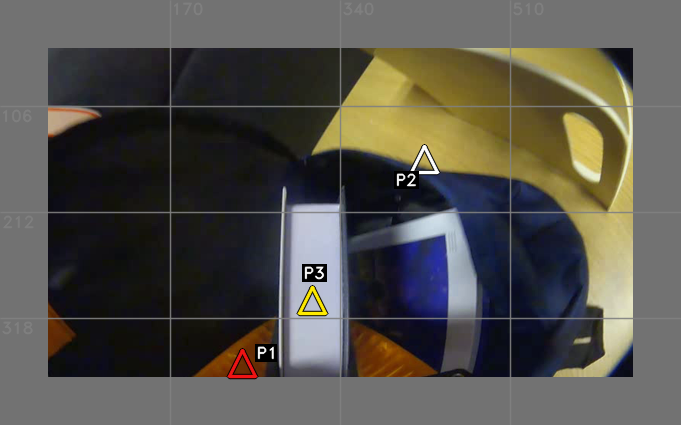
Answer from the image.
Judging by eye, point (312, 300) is 5 inches from the camera.
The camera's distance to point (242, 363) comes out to 3 inches.
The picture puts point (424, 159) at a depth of 11 inches.
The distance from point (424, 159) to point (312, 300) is 9 inches.
